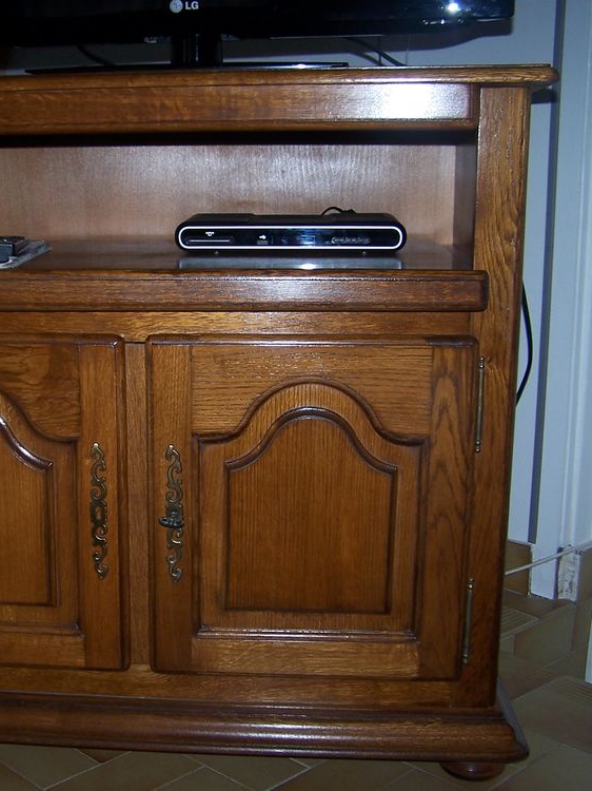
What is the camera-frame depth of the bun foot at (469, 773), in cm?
155.1
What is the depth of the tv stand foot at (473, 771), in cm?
155.1
